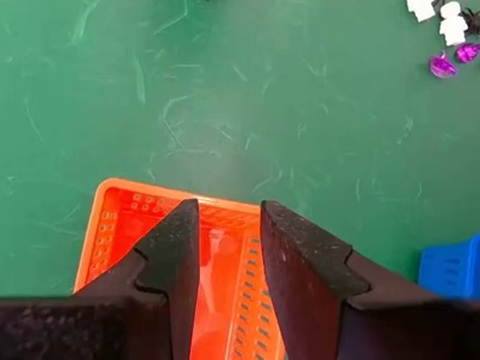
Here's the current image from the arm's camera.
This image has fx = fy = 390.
end effector centering move for the orange tray at (236, 334) (cm)	right 1.6 and down 14.3
end effector centering move for the black spider at (474, 18) (cm)	right 22.6 and up 4.9
forward fingertip travel left to the orange tray at (236, 334) (cm)	9.7
fingertip plane to the black spider at (474, 18) (cm)	24.8
